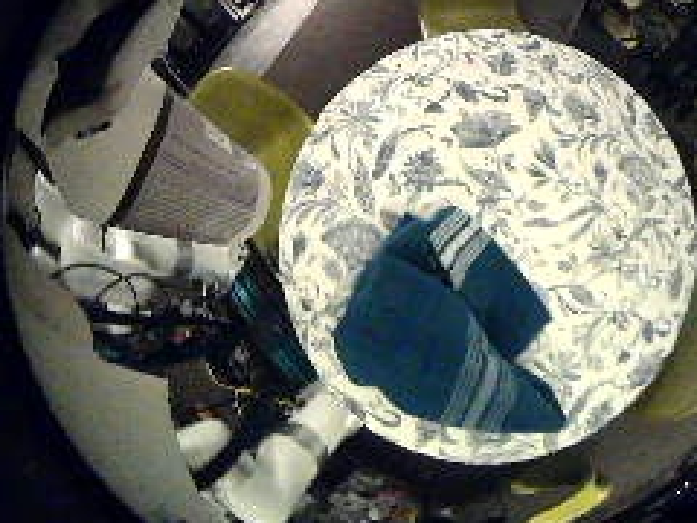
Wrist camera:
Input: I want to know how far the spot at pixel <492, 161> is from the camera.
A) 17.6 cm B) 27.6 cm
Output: B)
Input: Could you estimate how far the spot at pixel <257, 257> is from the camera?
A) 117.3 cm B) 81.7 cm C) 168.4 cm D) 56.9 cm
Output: D)
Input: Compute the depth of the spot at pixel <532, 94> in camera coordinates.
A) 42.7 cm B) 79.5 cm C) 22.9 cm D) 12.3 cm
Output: C)
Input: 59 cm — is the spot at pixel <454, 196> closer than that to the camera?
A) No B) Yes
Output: B)
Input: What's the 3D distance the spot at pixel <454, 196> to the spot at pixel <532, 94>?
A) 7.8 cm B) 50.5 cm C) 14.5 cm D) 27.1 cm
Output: D)
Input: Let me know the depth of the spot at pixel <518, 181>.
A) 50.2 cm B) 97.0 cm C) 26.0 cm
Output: C)
